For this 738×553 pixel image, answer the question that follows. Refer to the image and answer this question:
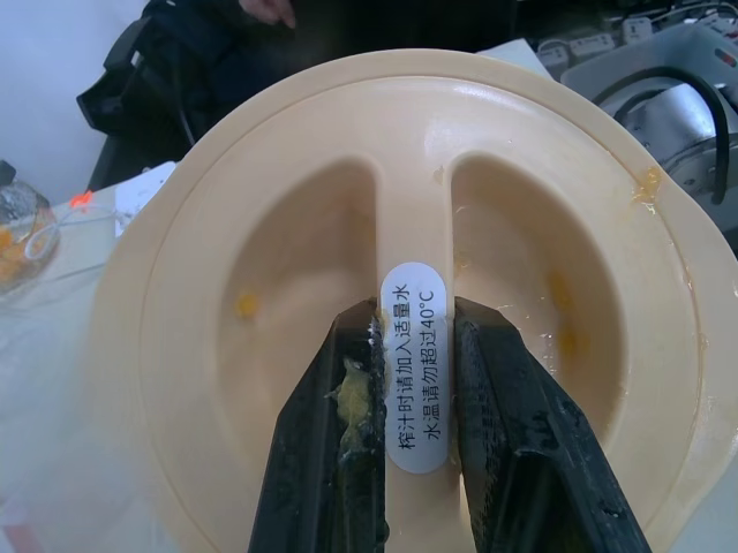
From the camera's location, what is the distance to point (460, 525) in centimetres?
8.6

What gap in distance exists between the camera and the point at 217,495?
98mm

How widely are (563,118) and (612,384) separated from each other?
2.50 inches

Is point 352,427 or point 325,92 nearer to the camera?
point 352,427

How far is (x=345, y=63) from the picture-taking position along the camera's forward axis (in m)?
0.11

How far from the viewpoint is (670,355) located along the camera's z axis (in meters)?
0.10

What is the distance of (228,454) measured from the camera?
99 millimetres

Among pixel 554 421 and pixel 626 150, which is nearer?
pixel 554 421

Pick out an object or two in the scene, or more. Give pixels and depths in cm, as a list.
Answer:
- cream round lid (232, 232): 10.4 cm

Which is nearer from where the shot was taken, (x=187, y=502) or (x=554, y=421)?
(x=554, y=421)

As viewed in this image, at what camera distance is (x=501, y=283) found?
0.12 meters

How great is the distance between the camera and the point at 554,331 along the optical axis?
0.379 feet

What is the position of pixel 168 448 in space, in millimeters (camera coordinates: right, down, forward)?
(-43, 36, 96)

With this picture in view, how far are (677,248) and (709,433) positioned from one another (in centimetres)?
4.0

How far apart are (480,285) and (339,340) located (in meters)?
0.06

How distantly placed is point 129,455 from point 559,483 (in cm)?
8.6

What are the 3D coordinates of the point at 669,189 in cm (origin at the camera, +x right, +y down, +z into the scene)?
(6.9, -2.1, 10.4)

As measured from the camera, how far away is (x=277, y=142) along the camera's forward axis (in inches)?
4.19
